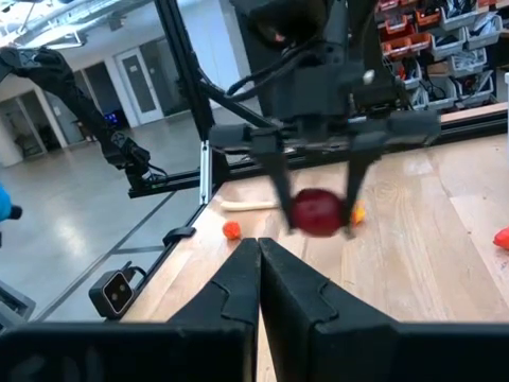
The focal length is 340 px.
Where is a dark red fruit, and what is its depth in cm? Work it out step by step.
Location: (318, 205)
Opposite edges: (314, 236), (320, 188)
Size in pixels = √((320 − 314)² + (236 − 188)²) = 48 px
Physical size ≈ 4.0 cm
Distance from the camera = focal length × physical size / size in pixels = 340 × 4.0 / 48 = 28.3 cm
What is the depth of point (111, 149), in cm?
86.3
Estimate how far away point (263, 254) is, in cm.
9.1
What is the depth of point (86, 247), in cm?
287.1
